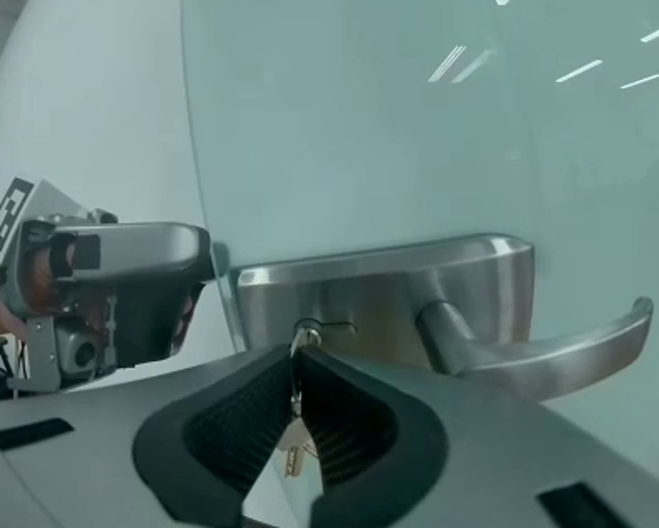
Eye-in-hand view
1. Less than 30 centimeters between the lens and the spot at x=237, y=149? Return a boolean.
True
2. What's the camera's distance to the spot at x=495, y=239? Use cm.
14.0 centimeters
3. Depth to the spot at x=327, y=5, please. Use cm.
10.0 centimeters
